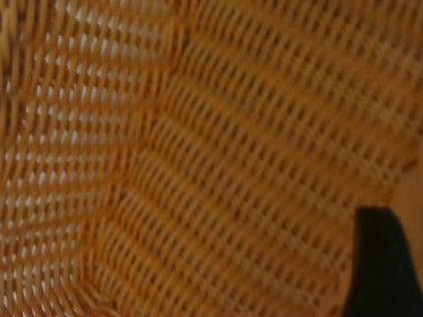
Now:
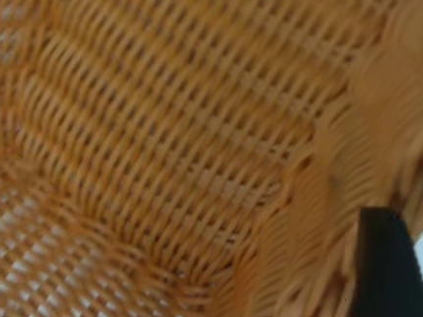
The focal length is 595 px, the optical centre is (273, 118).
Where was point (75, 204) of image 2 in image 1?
out of view
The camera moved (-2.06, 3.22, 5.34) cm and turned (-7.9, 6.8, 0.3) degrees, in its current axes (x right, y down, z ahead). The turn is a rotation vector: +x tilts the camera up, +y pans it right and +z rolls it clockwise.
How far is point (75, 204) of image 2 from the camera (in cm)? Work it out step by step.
Match in image 1: out of view, so can't triangulate
Estimated depth ≈ 27.7 cm
